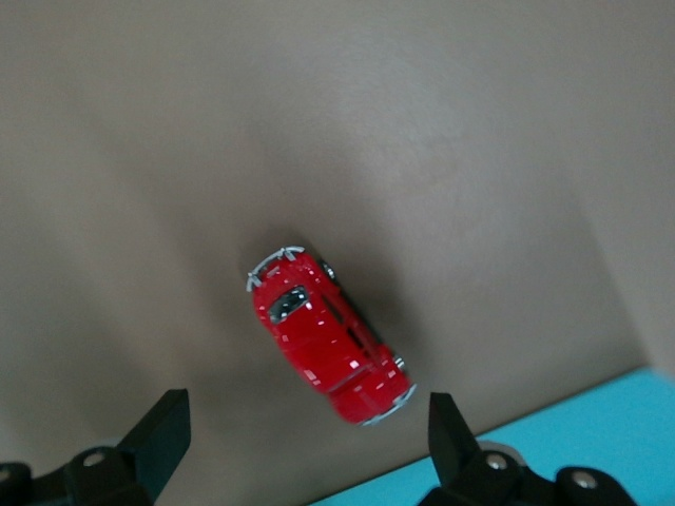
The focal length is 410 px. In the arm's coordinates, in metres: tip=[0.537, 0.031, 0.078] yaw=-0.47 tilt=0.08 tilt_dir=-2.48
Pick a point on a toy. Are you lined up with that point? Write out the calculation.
Toy: at (326, 336)
Going straight down, the gripper lands at: (321, 352)
Error right in the image ≈ 0.003 m
Error up in the image ≈ 0.008 m
Image right, in the arm's axes = (cos(yaw), sin(yaw)) = (cos(-0.47), sin(-0.47)) = (0.892, -0.453)
Image up, in the arm's axes = (-sin(yaw), cos(yaw)) = (0.453, 0.892)
Move = error right × image right + error up × image up = 0.003 × (0.892, -0.453) + 0.008 × (0.453, 0.892) = (0.006, 0.006) m
Target = tip + move = (0.537, 0.031) + (0.006, 0.006) = (0.543, 0.037) m
Length of the move = √(0.006² + 0.006²) = 0.008 m
Lined up (within 0.02 m)? 0.008 < 0.02, so yes
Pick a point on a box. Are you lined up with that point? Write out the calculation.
Box: at (612, 422)
Going straight down, the gripper lands at: (321, 352)
Error right in the image ≈ 0.176 m
Error up in the image ≈ -0.059 m
Image right, in the arm's axes = (cos(yaw), sin(yaw)) = (cos(-0.47), sin(-0.47)) = (0.892, -0.453)
Image up, in the arm's axes = (-sin(yaw), cos(yaw)) = (0.453, 0.892)
Move = error right × image right + error up × image up = 0.176 × (0.892, -0.453) + (-0.059) × (0.453, 0.892) = (0.130, -0.132) m
Target = tip + move = (0.537, 0.031) + (0.130, -0.132) = (0.667, -0.101) m
Length of the move = √(0.130² + (-0.132)²) = 0.185 m
Lined up (within 0.02 m)? 0.185 ≥ 0.02, so no
